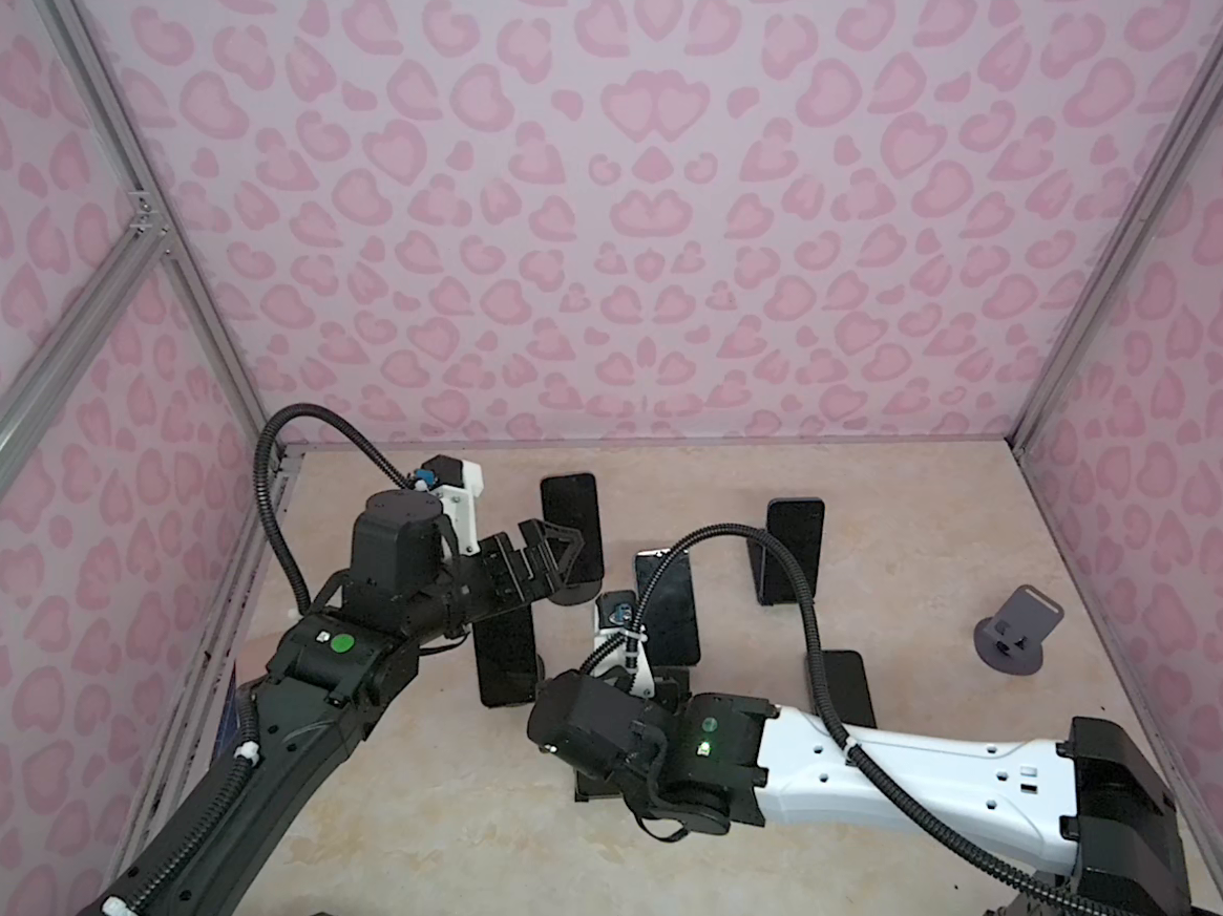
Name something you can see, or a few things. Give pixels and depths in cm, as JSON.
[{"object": "grey round stand", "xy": [1011, 641], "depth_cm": 95.7}, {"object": "left black phone", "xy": [505, 650], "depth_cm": 90.9}, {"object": "back centre black phone", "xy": [571, 498], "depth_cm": 97.2}]
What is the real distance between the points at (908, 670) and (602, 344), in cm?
60.0
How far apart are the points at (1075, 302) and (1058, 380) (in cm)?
12.3
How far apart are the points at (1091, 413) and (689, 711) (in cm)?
89.5
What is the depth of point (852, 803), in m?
0.482
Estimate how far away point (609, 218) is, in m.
0.985
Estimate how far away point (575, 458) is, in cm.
121.3
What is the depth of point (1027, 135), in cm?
91.3
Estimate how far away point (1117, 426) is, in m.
1.065
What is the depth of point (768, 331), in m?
1.111
